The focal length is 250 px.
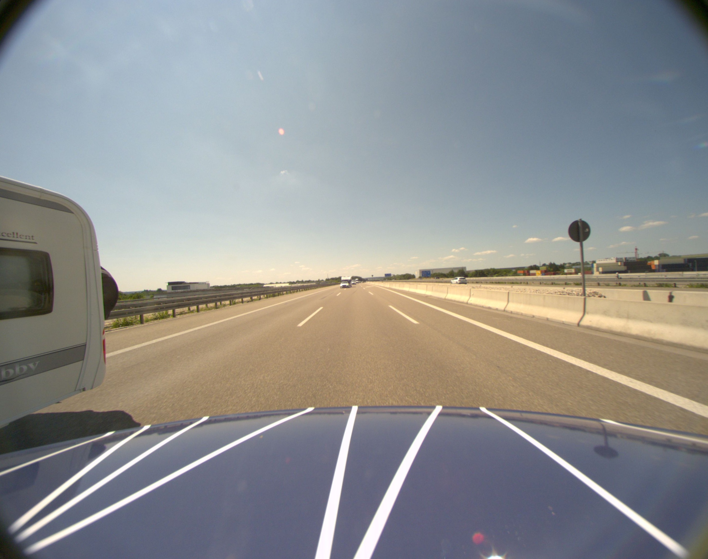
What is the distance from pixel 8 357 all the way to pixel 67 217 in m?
1.40

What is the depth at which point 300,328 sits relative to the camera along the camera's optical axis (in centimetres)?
892

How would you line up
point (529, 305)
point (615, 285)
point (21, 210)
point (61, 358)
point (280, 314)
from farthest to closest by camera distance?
point (615, 285), point (280, 314), point (529, 305), point (61, 358), point (21, 210)

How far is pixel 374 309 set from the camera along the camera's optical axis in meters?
13.9

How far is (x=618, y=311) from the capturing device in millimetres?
6057

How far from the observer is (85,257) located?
2770 mm

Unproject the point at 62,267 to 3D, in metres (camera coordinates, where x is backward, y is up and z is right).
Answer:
(-2.56, 0.15, -3.01)

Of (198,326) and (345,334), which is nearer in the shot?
(345,334)

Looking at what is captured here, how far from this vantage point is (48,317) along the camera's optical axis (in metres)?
2.51

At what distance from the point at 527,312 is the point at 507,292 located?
3.48 metres

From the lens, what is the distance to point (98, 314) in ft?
9.48

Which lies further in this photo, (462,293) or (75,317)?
(462,293)

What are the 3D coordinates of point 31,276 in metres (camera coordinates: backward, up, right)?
(-2.27, 0.05, -2.96)

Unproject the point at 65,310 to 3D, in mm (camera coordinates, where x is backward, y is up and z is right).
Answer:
(-2605, -292, -3036)

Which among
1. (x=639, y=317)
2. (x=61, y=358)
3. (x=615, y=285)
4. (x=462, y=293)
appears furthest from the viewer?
(x=615, y=285)

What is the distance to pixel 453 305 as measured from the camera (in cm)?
1433

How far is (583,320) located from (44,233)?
1062 cm

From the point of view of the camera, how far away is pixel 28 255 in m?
2.30

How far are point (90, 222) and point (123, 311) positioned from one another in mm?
1254

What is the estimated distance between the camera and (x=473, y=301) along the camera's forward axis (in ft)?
44.3

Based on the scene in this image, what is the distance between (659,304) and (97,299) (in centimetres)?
1255

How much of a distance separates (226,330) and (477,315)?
9935mm

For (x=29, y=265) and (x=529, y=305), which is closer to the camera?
(x=29, y=265)
